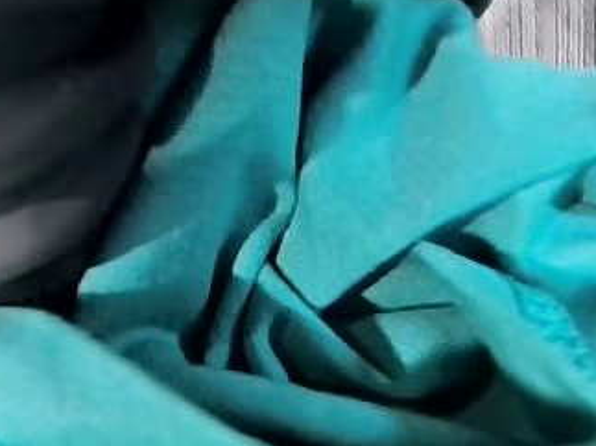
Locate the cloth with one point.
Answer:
(419, 321)

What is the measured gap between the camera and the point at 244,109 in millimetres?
69

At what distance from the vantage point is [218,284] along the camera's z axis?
0.230 feet

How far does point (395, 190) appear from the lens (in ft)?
0.238

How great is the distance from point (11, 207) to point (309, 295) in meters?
0.035

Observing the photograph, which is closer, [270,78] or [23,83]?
[23,83]

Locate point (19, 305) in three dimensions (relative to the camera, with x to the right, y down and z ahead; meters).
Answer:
(-0.033, 0.009, 0.065)

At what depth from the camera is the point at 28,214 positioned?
5.9 centimetres

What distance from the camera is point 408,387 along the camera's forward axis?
6.9 cm

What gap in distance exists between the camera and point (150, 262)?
0.066 m

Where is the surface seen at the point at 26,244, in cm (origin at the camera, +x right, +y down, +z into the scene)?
(-2.9, 0.2, 6.0)

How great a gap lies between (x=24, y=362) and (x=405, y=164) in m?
0.049

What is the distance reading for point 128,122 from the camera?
6.1 cm

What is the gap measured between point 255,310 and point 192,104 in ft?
0.082

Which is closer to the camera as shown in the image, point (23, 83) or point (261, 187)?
point (23, 83)

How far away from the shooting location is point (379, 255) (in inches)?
2.78
